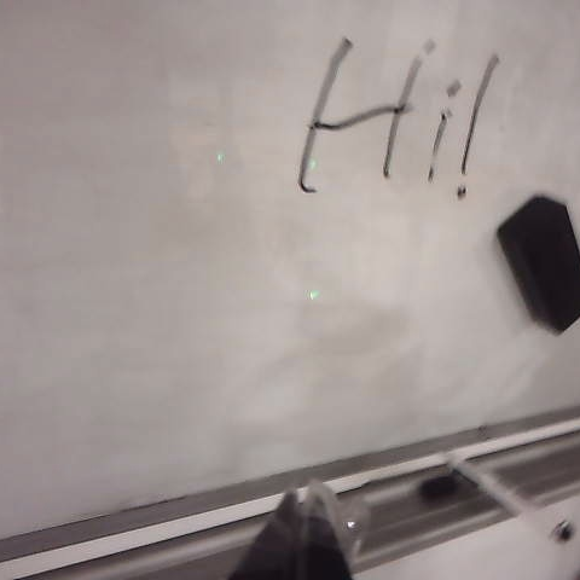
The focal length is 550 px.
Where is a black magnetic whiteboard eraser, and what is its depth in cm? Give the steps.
Location: (546, 262)
Endpoints: (513, 278), (579, 251)
Span in the image = √((579 − 513)² + (278 − 251)²) = 71 px
True span ≈ 5.9 cm
Distance from the camera = focal length × true span / span in the image = 550 × 5.9 / 71 = 45.7 cm
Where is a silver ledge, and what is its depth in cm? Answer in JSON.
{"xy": [523, 467], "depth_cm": 52.6}
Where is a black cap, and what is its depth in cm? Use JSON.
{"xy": [440, 487], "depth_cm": 49.4}
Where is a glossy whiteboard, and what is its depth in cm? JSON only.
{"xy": [137, 278], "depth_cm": 32.0}
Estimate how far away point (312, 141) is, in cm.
33.4
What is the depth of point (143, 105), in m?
0.28
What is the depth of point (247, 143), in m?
0.32
